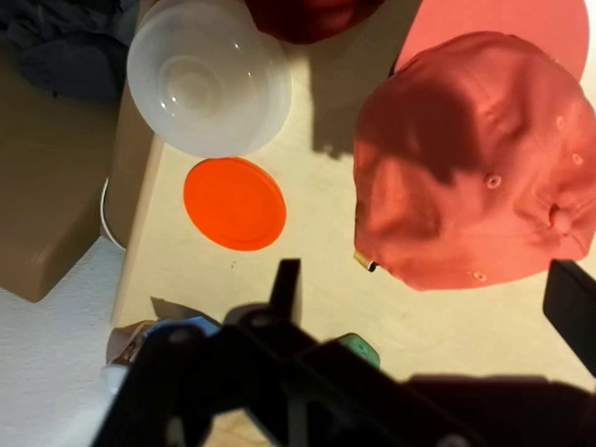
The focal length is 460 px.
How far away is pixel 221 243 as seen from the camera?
702 millimetres

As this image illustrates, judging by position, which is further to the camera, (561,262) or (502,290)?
(502,290)

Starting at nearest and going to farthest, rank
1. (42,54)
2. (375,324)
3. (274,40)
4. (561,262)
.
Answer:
1. (561,262)
2. (274,40)
3. (375,324)
4. (42,54)

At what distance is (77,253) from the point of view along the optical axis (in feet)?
2.65

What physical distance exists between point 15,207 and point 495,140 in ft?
2.43

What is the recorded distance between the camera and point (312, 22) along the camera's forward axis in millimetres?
480

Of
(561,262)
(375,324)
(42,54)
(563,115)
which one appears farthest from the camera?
(42,54)

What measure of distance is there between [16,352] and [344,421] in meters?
0.88

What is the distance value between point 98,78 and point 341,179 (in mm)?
514

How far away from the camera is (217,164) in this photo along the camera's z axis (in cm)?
62.4

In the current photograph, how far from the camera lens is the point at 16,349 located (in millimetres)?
805

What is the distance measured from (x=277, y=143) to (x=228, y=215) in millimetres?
140

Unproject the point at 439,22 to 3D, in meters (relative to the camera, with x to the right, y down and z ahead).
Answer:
(0.096, -0.136, 0.302)

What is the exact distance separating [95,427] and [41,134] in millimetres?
504

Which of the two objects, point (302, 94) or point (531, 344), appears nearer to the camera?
point (302, 94)

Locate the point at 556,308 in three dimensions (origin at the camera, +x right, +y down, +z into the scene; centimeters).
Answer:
(8.6, 2.9, 14.5)

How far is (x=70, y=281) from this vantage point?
0.89 meters

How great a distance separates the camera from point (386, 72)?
0.51 m

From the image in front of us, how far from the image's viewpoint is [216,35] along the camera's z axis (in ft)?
1.64

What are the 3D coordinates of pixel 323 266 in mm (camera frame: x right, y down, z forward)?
(40, 65, 687)

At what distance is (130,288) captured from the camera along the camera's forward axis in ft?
2.66

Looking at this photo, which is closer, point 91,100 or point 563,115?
point 563,115

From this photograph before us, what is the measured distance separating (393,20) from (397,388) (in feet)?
1.55
